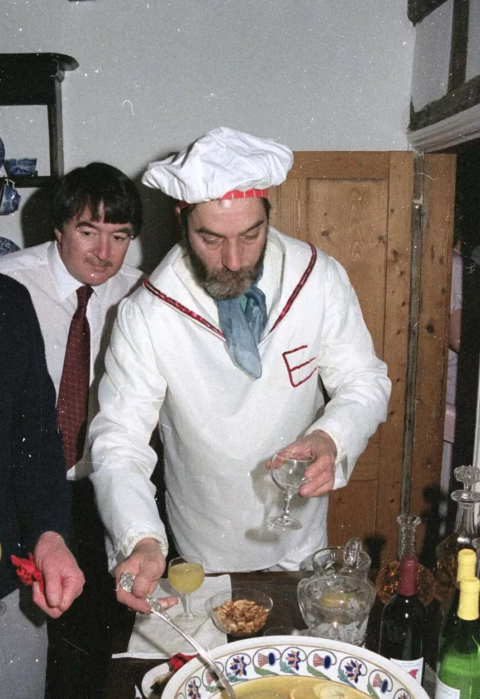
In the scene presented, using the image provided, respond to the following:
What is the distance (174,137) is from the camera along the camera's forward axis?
12.4 ft

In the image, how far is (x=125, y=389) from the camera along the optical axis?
6.57 ft

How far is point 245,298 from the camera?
2130 mm

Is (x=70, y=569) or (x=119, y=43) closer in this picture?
(x=70, y=569)

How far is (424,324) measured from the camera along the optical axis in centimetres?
367

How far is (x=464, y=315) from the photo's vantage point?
3.80 meters

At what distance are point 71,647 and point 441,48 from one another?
322 cm

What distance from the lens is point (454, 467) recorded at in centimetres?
375

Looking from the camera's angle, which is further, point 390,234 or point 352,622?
point 390,234

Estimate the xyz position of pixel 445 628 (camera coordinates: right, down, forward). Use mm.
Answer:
(337, 460, 1129)

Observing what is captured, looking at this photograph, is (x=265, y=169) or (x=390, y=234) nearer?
(x=265, y=169)

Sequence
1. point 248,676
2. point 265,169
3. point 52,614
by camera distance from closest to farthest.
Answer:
point 248,676, point 52,614, point 265,169

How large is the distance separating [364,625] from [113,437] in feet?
2.71

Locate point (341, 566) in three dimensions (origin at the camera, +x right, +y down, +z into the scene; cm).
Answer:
(21, 46, 144)

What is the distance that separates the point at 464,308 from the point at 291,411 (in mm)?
1963

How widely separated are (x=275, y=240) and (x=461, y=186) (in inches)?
90.4

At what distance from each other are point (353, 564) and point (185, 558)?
1.27 ft

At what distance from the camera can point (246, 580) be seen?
5.30 feet

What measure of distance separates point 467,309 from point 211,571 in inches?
93.4

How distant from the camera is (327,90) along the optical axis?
3.77 metres

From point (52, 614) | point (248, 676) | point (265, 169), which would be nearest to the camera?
point (248, 676)

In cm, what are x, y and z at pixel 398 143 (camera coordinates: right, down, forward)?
(87, -112, 382)

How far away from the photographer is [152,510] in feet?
5.19
